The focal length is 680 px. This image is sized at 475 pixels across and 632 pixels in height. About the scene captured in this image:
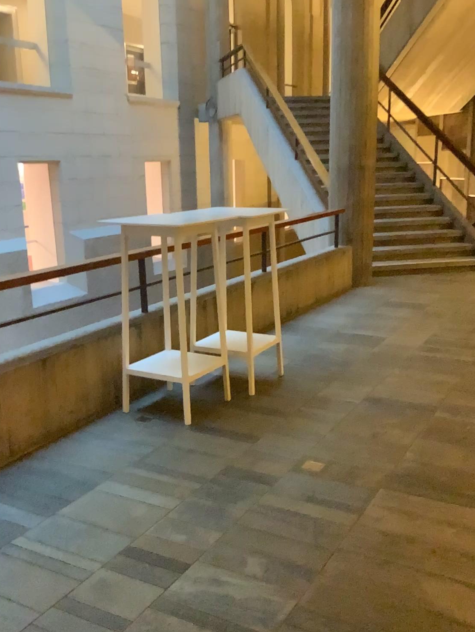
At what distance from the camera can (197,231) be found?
404 cm

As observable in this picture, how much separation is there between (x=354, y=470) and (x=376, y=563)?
0.79 m

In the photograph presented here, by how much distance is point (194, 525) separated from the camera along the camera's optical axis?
114 inches

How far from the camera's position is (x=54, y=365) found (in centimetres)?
383

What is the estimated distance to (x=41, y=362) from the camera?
3.74 metres

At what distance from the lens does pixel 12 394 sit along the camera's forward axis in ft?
11.6

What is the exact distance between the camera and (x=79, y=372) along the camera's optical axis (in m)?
4.04

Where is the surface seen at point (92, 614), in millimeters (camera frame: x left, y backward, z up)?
(496, -2328, -1021)

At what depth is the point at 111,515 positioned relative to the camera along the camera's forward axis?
2.98m

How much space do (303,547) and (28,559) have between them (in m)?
1.07

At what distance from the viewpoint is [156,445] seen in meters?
3.70

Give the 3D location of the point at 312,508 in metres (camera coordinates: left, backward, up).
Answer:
(-0.33, -3.01, -0.85)

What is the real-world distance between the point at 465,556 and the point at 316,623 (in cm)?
71

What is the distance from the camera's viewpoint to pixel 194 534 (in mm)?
2827

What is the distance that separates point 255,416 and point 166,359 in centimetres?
66

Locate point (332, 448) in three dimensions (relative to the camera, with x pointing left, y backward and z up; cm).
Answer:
(-50, -362, -70)
